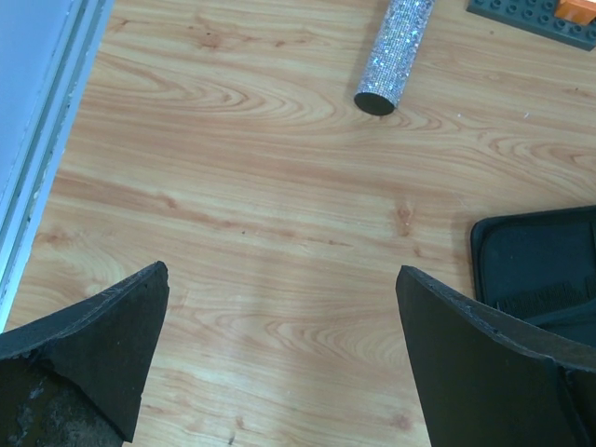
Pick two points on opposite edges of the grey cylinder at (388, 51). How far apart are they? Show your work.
Physical span ≈ 3.8 cm
Edge pixels: (373, 46), (413, 61)
Apparent span = sqrt((413 - 373)^2 + (61 - 46)^2) = 43 px
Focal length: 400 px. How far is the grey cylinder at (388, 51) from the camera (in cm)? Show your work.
Distance from the camera = focal length * physical span / apparent span = 400 * 3.8 / 43 = 35.3 cm
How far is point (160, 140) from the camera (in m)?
0.378
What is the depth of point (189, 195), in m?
0.367
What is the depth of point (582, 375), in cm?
5.8
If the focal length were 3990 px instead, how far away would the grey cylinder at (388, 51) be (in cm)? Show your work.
Distance from the camera = focal length * physical span / apparent span = 3990 * 3.8 / 43 = 352.6 cm
